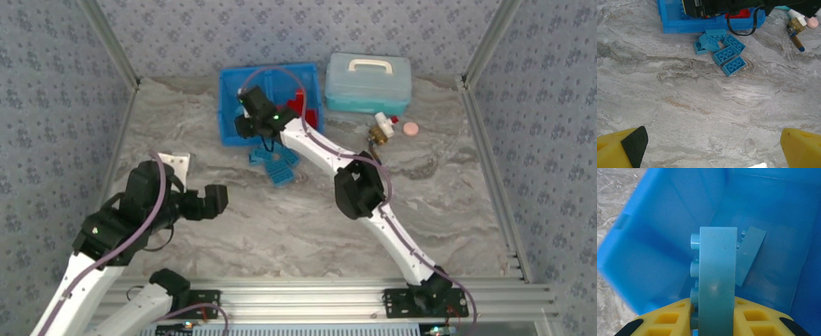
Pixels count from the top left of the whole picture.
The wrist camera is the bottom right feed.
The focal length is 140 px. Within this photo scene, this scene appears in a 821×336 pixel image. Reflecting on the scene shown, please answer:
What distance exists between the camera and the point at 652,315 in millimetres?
67

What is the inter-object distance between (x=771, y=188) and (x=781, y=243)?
0.269 ft

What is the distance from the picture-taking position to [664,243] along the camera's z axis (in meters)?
0.121

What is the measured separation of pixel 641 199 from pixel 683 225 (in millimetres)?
53

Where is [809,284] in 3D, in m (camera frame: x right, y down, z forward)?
(0.089, 0.029, 0.120)

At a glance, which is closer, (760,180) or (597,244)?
(760,180)

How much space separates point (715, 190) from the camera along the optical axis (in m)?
0.177

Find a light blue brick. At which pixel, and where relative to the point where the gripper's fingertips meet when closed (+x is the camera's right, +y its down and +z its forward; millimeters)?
(716,273), offset (2, -25, -23)

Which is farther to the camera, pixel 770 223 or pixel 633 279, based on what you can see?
pixel 770 223

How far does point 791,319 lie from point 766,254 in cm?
11.2

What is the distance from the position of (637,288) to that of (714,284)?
2.83 inches

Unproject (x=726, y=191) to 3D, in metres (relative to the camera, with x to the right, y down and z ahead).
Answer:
(0.024, -0.090, 0.202)

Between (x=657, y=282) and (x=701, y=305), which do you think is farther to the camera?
(x=657, y=282)

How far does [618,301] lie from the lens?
0.644ft

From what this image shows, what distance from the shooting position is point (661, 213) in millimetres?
107

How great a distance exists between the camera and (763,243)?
17.0 centimetres

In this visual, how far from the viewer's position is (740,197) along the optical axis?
198mm

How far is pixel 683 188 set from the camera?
12.0 cm
